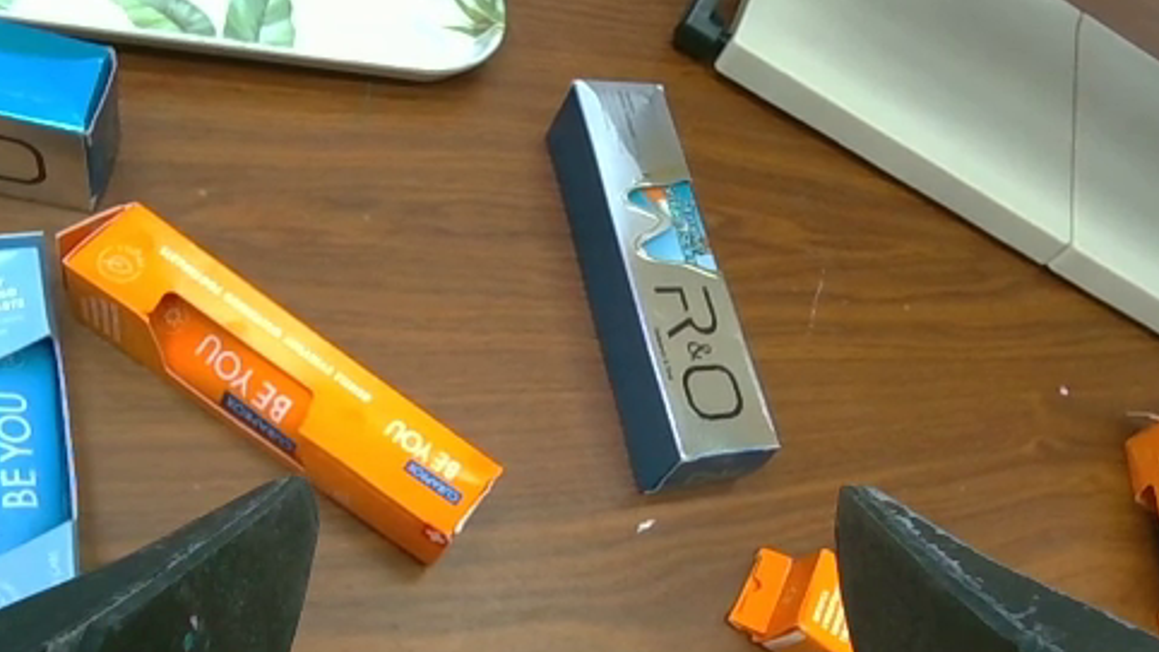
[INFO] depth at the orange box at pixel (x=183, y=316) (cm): 32.2
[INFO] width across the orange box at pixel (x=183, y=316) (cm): 4.3
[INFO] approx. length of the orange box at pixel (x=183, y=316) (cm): 16.6
